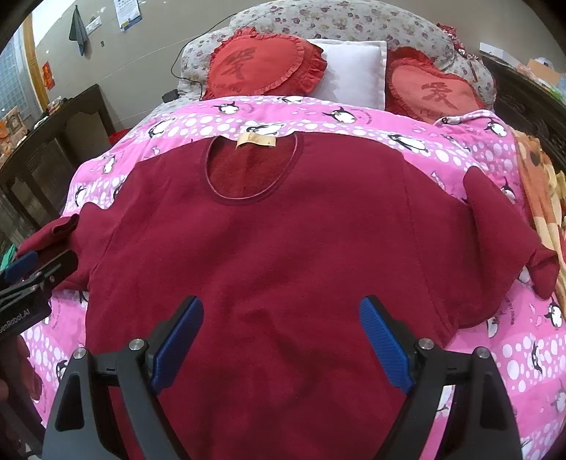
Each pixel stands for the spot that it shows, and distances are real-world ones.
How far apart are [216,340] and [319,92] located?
61.9 centimetres

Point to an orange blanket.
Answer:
(544, 196)

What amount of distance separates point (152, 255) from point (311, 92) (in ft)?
1.852

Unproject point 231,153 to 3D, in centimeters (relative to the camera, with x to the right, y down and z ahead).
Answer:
(-5.7, -8.6, 23.8)

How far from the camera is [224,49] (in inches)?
22.92

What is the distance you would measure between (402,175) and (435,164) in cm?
7.2

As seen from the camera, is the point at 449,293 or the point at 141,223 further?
the point at 141,223

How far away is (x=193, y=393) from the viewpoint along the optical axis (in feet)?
0.409

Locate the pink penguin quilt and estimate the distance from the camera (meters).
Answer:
(354,123), 0.283 meters

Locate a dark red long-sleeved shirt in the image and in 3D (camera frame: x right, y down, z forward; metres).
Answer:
(281, 240), at (-0.001, 0.008, 0.177)

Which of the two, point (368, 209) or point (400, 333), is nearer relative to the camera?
point (400, 333)

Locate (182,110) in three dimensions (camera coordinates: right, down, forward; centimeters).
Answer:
(-18.1, -21.8, 33.7)

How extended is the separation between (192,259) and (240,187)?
0.081 metres

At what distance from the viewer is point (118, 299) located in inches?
6.78

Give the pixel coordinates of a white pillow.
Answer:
(354, 72)

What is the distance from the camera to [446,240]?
0.154 meters

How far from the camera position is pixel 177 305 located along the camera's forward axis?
0.537 ft

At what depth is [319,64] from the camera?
48.7 centimetres

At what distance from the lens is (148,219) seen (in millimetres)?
214

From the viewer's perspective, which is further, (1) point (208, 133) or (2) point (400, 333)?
(1) point (208, 133)

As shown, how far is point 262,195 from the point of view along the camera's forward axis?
0.659ft
